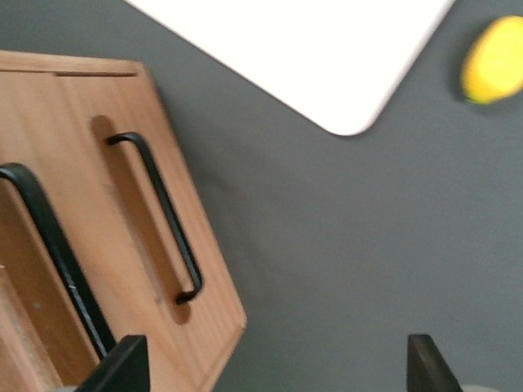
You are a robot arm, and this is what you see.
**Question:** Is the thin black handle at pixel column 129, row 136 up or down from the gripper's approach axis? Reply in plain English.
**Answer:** In the gripper's own frame, pointing straight at the thin black handle at pixel column 129, row 136 requires the gripper to move up.

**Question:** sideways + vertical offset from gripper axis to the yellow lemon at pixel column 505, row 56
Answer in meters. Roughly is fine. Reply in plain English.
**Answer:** Aligning the claw with the yellow lemon at pixel column 505, row 56 in the tool frame takes 0.20 m right and 0.14 m up.

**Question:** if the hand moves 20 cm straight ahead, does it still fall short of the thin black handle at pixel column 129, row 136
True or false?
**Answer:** True

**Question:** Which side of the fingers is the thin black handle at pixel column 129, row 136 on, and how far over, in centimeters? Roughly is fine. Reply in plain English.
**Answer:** The lateral offset of the thin black handle at pixel column 129, row 136 from the gripper fingertips is 15 cm left.

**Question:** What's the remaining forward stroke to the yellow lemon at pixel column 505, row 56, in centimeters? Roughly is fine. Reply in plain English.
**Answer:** In the gripper's forward direction, the gap from the tips to the yellow lemon at pixel column 505, row 56 measures 27 cm.

